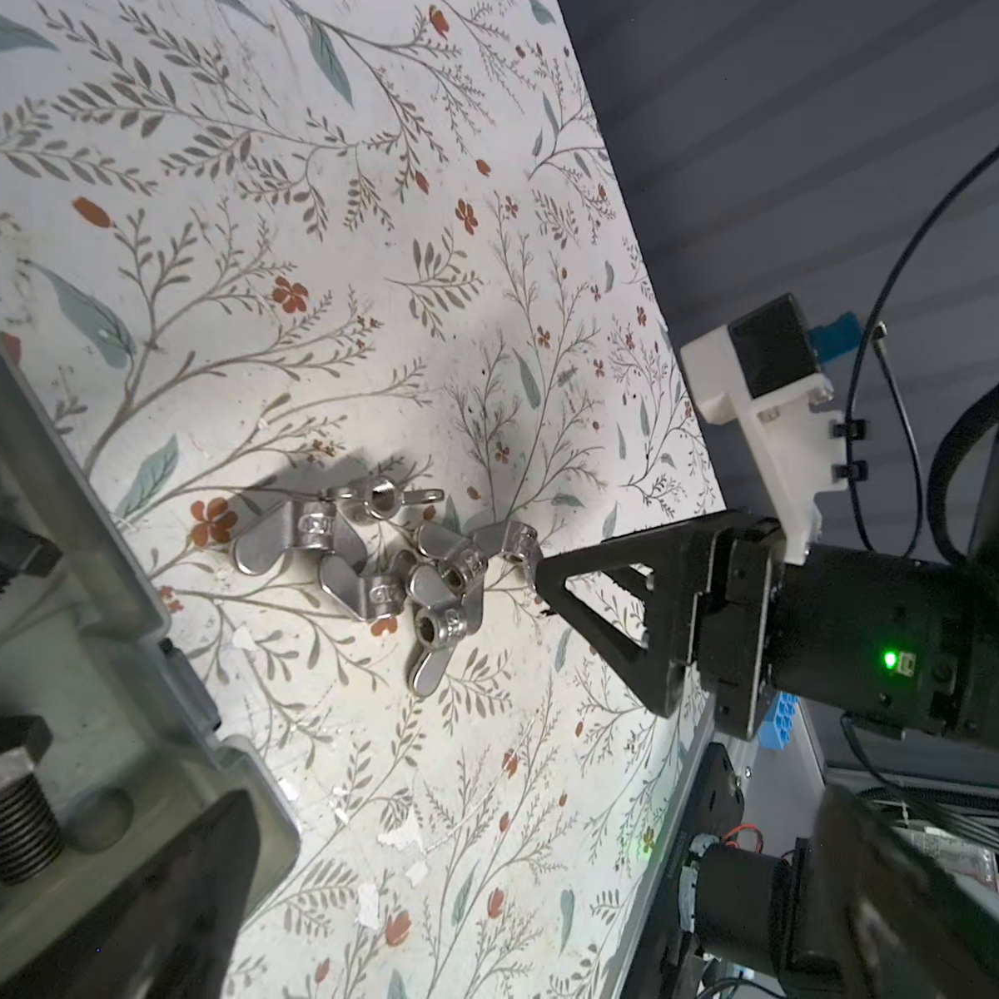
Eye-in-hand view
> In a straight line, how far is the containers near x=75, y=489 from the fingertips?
approx. 11.8cm
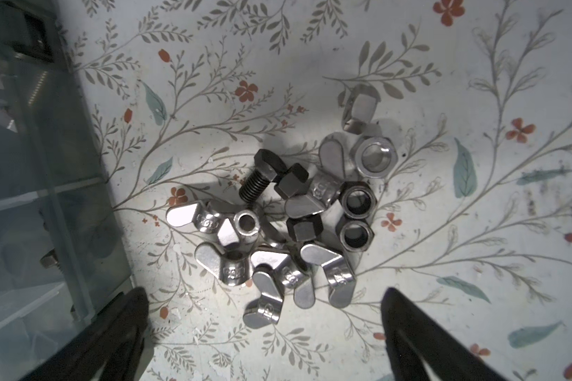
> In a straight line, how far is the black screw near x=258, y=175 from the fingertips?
approx. 7.3cm
